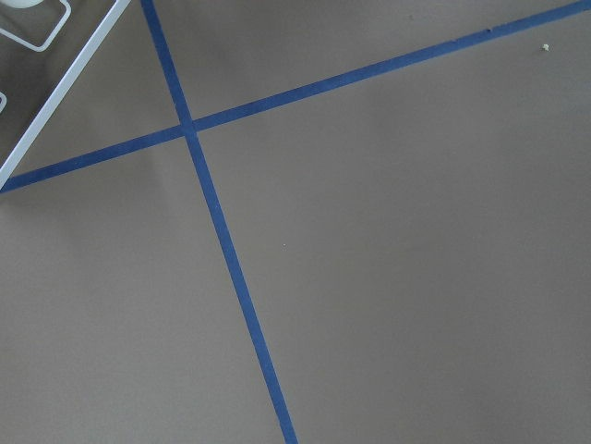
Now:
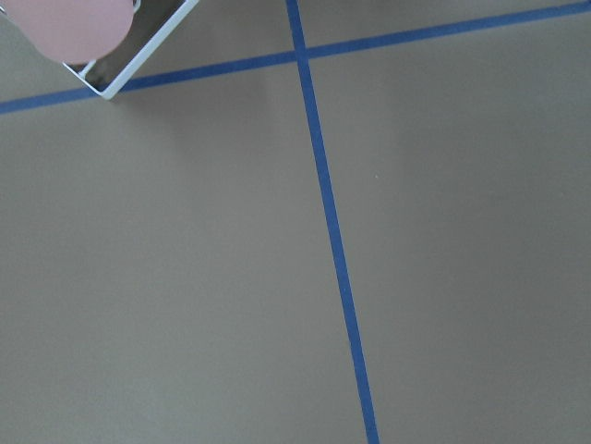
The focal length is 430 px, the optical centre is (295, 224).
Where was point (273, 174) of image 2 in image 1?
[175, 257]
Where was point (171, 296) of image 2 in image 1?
[85, 398]
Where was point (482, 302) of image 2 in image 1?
[410, 359]
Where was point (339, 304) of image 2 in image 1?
[262, 383]
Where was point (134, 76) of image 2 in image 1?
[13, 173]
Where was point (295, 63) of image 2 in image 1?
[182, 138]
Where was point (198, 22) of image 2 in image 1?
[73, 108]
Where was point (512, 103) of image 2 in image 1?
[416, 149]
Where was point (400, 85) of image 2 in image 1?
[297, 146]
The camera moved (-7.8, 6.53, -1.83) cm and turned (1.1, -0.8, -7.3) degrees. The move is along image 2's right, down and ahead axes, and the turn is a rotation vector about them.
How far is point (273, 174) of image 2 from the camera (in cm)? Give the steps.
In image 1: (175, 257)
Lens distortion: small
With the camera's turn undone = (175, 257) rotated by (-1.1, 0.8, 7.3) degrees = (178, 250)
Shift in x = 178 - 273 = -95 px
Pixels from centre = 178 - 295 = -117 px
Depth = (focal length × move right - pixels from centre × move ahead) / shift = (430 × (-7.8) - (-117) × (-1.83)) / (-95) = (-3354 - 214.11) / (-95) = -3568.11 / (-95) = 37.6 cm
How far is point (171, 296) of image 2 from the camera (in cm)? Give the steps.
In image 1: (85, 398)
Lens distortion: small
With the camera's turn undone = (85, 398) rotated by (-1.1, 0.8, 7.3) degrees = (70, 379)
Shift in x = 70 - 171 = -101 px
Pixels from centre = 70 - 295 = -225 px
Depth = (focal length × move right - pixels from centre × move ahead) / shift = (430 × (-7.8) - (-225) × (-1.83)) / (-101) = (-3354 - 411.75) / (-101) = -3765.75 / (-101) = 37.3 cm
